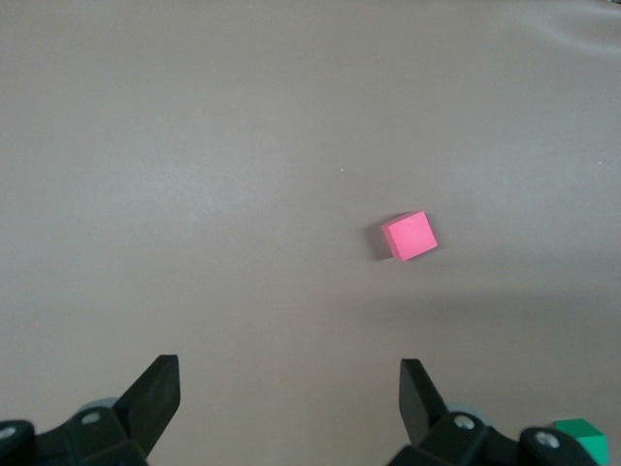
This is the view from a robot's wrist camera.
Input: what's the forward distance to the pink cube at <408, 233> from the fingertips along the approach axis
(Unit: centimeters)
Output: roughly 41.5 centimeters
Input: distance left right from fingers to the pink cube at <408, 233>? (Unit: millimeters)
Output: 155 millimeters to the right
